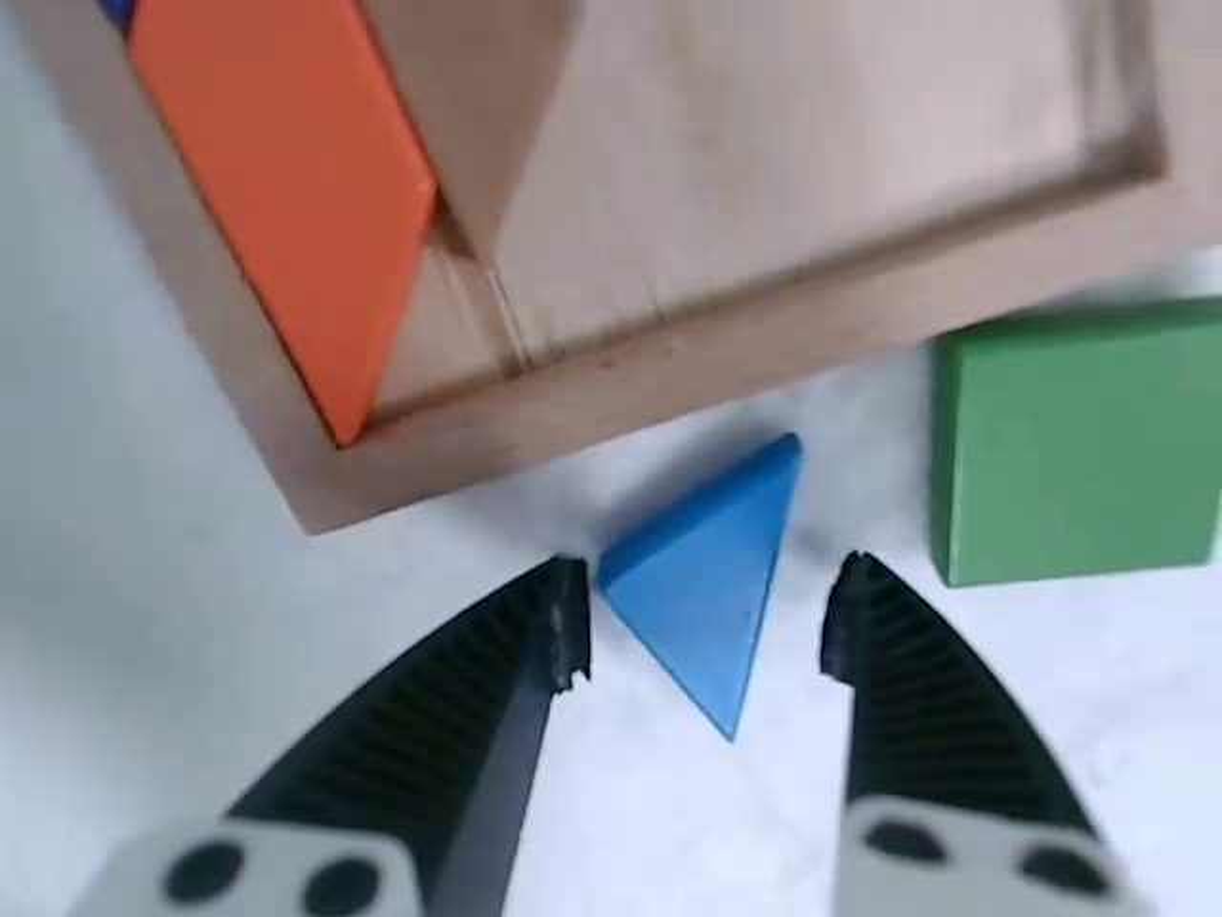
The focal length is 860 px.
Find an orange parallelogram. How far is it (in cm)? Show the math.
Pixel: (289, 191)
Edge pixels: (221, 232), (415, 133)
Apparent span = √((415 - 221)² + (232 - 133)²) = 218 px
Actual span ≈ 2.6 cm
Depth = focal length · actual span / apparent span = 860 · 2.6 / 218 = 10.3 cm
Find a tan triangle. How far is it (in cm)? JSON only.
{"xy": [487, 94], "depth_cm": 9.8}
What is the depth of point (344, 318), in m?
0.107
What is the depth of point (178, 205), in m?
0.103
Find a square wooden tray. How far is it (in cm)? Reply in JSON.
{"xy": [766, 354], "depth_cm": 11.3}
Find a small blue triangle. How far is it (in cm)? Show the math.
Pixel: (716, 543)
Edge pixels: (608, 550), (769, 589)
Apparent span = √((769 - 608)² + (589 - 550)²) = 166 px
Actual span ≈ 2.4 cm
Depth = focal length · actual span / apparent span = 860 · 2.4 / 166 = 12.4 cm
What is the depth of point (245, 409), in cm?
11.2
